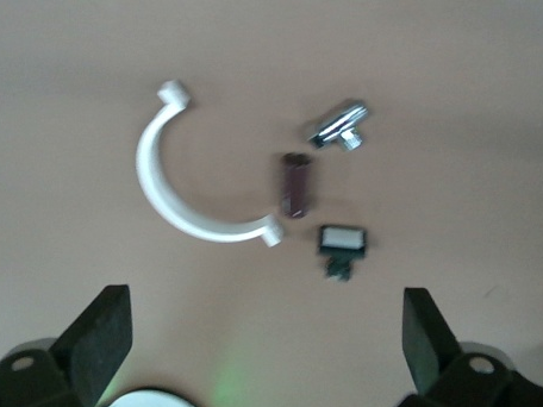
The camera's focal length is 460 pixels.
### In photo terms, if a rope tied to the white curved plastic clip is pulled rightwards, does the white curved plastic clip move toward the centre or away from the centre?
toward the centre

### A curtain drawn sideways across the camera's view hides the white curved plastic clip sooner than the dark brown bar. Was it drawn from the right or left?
left

